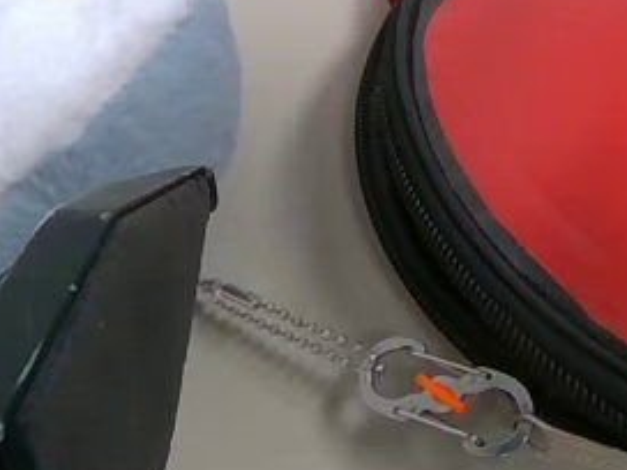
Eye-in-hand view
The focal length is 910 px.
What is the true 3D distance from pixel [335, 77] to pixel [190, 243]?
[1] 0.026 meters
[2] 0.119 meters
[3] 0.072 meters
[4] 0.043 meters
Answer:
[2] 0.119 meters
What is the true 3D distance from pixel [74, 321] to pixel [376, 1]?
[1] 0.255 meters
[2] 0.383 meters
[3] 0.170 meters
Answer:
[3] 0.170 meters
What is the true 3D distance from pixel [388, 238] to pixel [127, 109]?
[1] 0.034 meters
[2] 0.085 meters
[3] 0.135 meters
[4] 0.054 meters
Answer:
[4] 0.054 meters
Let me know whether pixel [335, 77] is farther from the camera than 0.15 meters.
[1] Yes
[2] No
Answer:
[1] Yes
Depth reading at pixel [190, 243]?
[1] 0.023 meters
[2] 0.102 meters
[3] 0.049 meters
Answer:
[2] 0.102 meters
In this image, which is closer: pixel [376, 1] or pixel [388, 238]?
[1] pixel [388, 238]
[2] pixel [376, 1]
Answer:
[1] pixel [388, 238]
